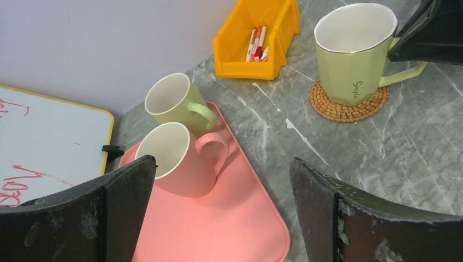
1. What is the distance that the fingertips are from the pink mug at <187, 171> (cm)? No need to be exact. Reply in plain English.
The pink mug at <187, 171> sits 15 cm from the gripper's fingertips.
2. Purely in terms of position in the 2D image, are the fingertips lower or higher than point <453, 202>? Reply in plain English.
The fingertips are higher in the 2D image.
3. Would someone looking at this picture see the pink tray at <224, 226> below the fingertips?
Yep.
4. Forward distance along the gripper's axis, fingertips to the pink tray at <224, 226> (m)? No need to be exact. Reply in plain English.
The forward distance from the fingertips along the tool axis to the pink tray at <224, 226> is 0.02 m.
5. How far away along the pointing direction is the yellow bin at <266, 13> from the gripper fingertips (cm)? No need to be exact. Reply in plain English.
Depth-wise, along the approach, the yellow bin at <266, 13> lies in front of the fingers by 42 cm.
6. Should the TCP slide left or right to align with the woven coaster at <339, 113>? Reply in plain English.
Aligning the TCP with the woven coaster at <339, 113> requires a shift to the right.
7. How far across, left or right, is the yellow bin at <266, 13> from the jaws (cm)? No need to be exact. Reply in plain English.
In the left-right direction, the yellow bin at <266, 13> is displaced from the claw by 8 cm to the right.
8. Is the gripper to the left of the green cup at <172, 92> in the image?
Nope.
